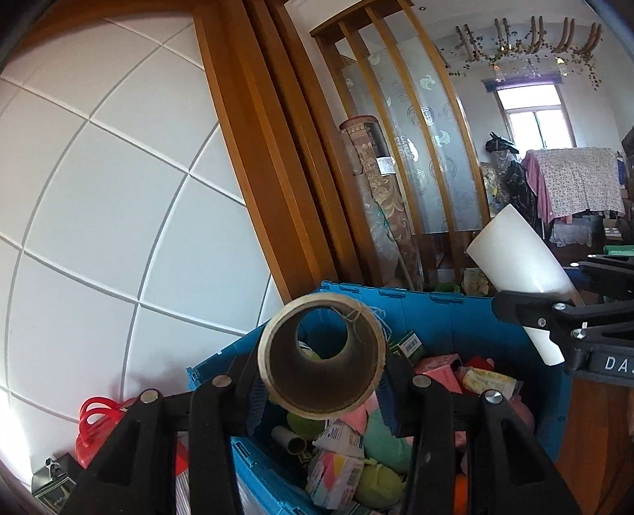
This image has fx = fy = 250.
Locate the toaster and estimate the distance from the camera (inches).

Not in this picture

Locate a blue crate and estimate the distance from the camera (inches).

(454, 324), 14.9 in

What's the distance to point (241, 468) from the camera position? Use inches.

7.8

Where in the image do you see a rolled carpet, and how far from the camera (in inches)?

(377, 198), 46.4 in

